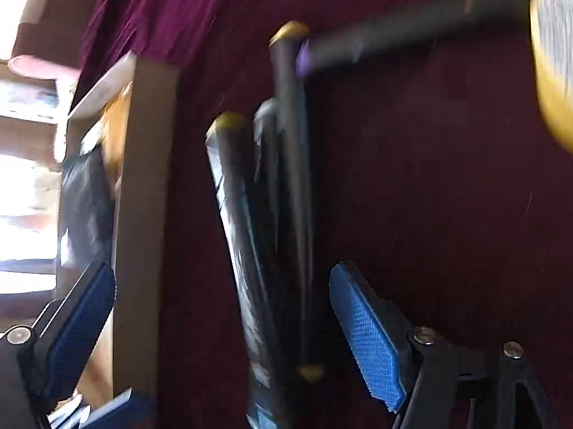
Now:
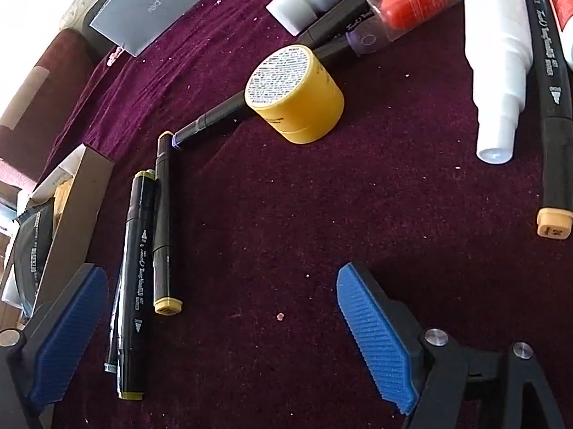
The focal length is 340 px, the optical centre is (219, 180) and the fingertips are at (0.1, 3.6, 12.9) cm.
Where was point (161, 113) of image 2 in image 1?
out of view
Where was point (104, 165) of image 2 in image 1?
[165, 75]
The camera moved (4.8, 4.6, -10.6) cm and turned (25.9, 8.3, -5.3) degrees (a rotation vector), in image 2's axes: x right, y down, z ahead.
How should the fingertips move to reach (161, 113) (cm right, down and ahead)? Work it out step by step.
In image 1: out of view, so can't triangulate
Estimated depth: about 31.8 cm
Right of the camera: about -5.6 cm
Down from the camera: about -6.4 cm
From the fingertips = (right, down, depth) - fingertips = (-5.6, -6.4, 31.8) - (0.1, 3.6, 12.9) = (-5.7, -10.0, 18.9) cm
Would the fingertips close on that exact spot? no
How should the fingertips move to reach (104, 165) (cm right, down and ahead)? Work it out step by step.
In image 1: (165, 75)
Lens distortion: small
With the camera's turn undone = (165, 75) rotated by (-25.9, -8.3, 5.3) degrees = (118, 225)
Shift in y = 225 - 165 = 60 px
Pixels from centre = 225 - 180 = 45 px
Depth = (focal length * move down - pixels from centre * move ahead) / shift = (340 * 4.6 - 45 * (-10.6)) / 60 = (1564 - (-477)) / 60 = 2041 / 60 = 34.0 cm
Right of the camera: about -12.0 cm
Down from the camera: about -1.5 cm
From the fingertips = (right, down, depth) - fingertips = (-12.0, -1.5, 34.0) - (0.1, 3.6, 12.9) = (-12.1, -5.1, 21.1) cm
Would the fingertips close on that exact spot? no
